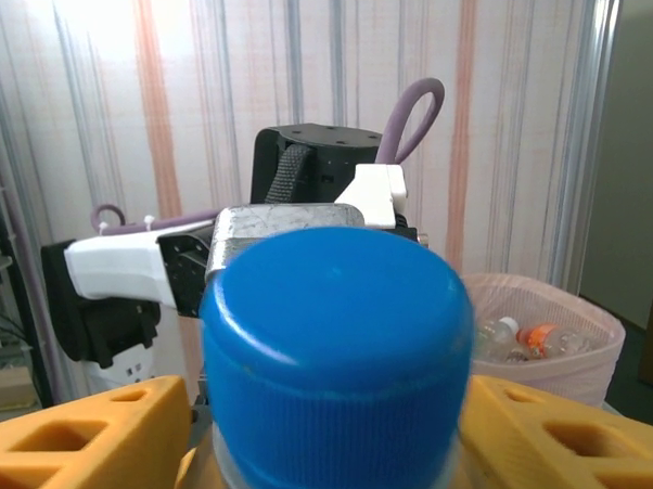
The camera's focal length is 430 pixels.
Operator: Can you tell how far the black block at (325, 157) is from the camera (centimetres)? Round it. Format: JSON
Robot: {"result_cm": 19}
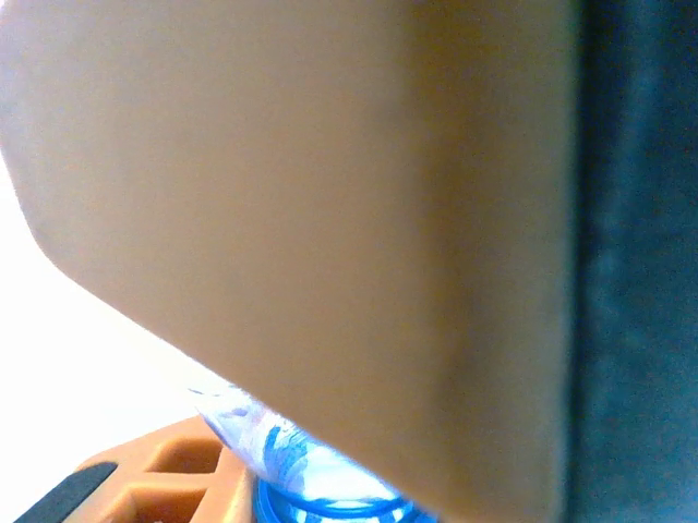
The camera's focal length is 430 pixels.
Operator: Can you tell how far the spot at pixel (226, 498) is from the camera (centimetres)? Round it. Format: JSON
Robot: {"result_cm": 6}
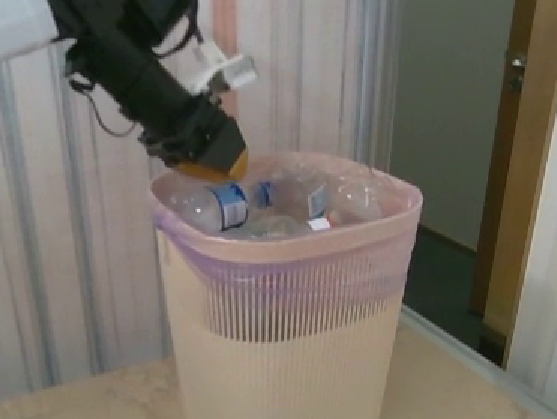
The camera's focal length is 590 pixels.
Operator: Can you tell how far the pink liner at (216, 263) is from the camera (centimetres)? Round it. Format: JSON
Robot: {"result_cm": 51}
